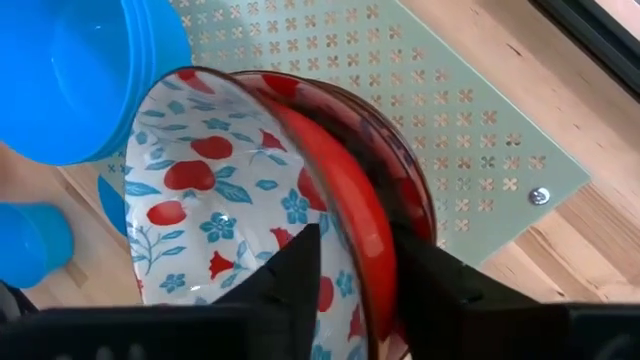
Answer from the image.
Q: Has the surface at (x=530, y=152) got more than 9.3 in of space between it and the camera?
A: No.
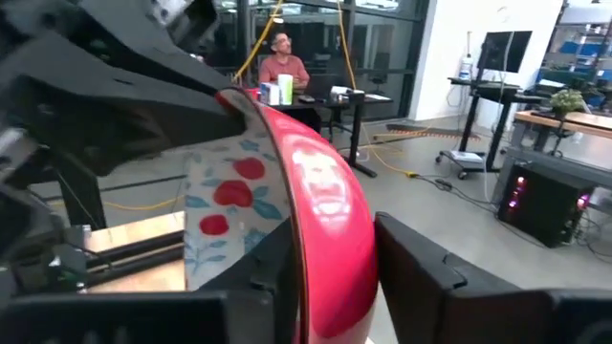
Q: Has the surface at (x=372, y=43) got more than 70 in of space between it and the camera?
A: Yes.
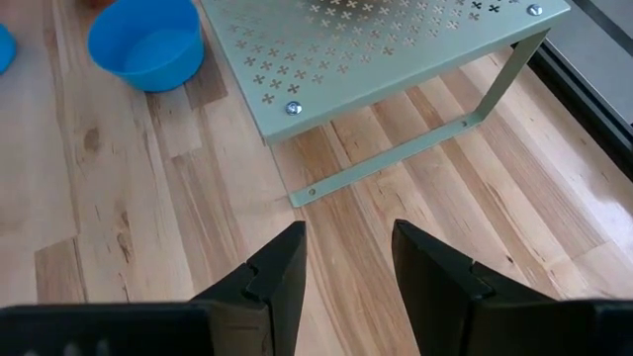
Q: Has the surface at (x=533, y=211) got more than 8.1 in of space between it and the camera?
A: Yes.
